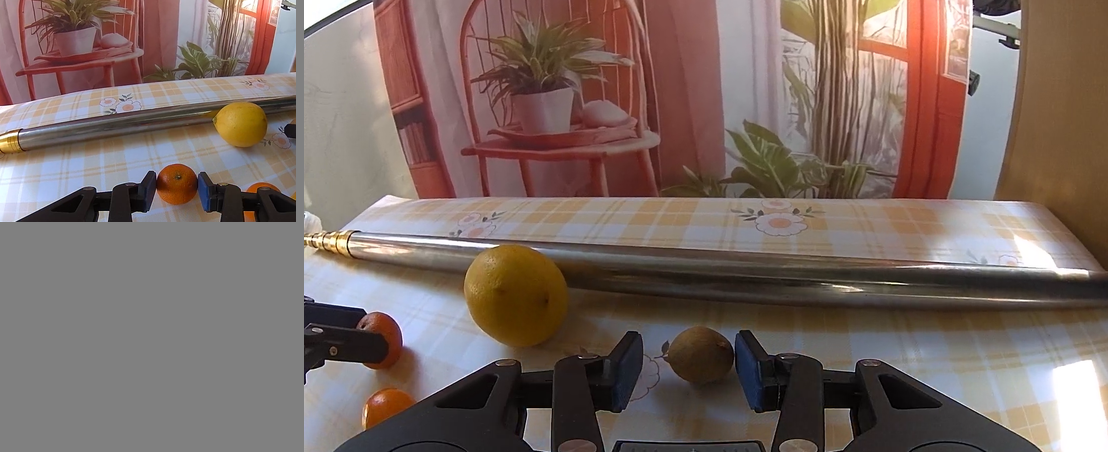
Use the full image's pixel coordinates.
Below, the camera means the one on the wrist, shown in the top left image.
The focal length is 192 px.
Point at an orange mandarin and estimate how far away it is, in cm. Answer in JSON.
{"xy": [177, 184], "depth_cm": 13.9}
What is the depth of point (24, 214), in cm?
13.7
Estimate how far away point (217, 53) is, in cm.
63.2
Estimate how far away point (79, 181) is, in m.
0.179
